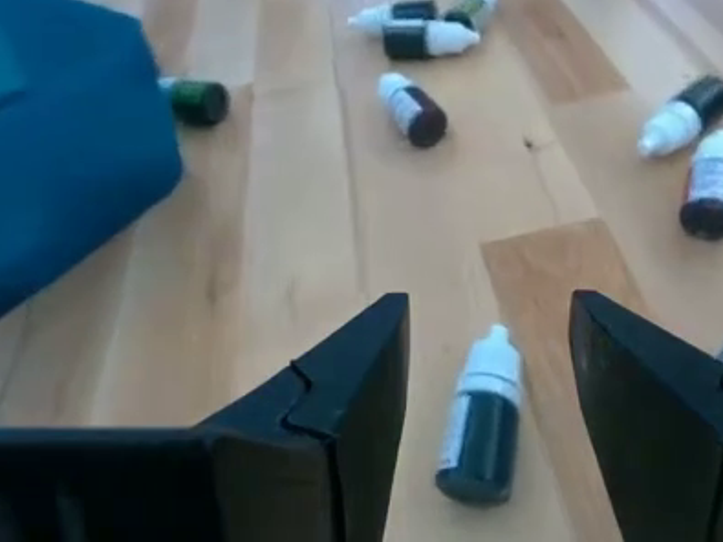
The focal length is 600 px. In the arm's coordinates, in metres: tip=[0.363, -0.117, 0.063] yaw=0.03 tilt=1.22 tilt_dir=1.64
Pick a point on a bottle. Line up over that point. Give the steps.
Bottle: at (478, 458)
Where the gripper would land: (503, 459)
Offset right in the image ~ -0.005 m
Offset up in the image ~ 0.000 m
Image right, in the arm's axes = (cos(yaw), sin(yaw)) = (cos(0.03), sin(0.03)) = (1.000, 0.030)
Image up, in the arm's axes = (-sin(yaw), cos(yaw)) = (-0.030, 1.000)
Move = offset right * image right + offset up * image up = -0.005 * (1.000, 0.030) + 0.000 * (-0.030, 1.000) = (-0.005, 0.000) m
New position = tip + move = (0.363, -0.117) + (-0.005, 0.000) = (0.358, -0.117) m
Distance to move = sqrt((-0.005)**2 + 0.000**2) = 0.005 m
Lined up to begin with (within 0.02 m)? 0.005 < 0.02, so yes
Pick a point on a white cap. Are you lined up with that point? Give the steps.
White cap: at (491, 374)
Where the gripper would land: (503, 459)
Offset right in the image ~ -0.001 m
Offset up in the image ~ 0.022 m
Image right, in the arm's axes = (cos(yaw), sin(yaw)) = (cos(0.03), sin(0.03)) = (1.000, 0.030)
Image up, in the arm's axes = (-sin(yaw), cos(yaw)) = (-0.030, 1.000)
Move = offset right * image right + offset up * image up = -0.001 * (1.000, 0.030) + 0.022 * (-0.030, 1.000) = (-0.002, 0.022) m
New position = tip + move = (0.363, -0.117) + (-0.002, 0.022) = (0.361, -0.095) m
Distance to move = sqrt((-0.002)**2 + 0.022**2) = 0.022 m
Lined up (within 0.02 m)? 0.022 >= 0.02, so no
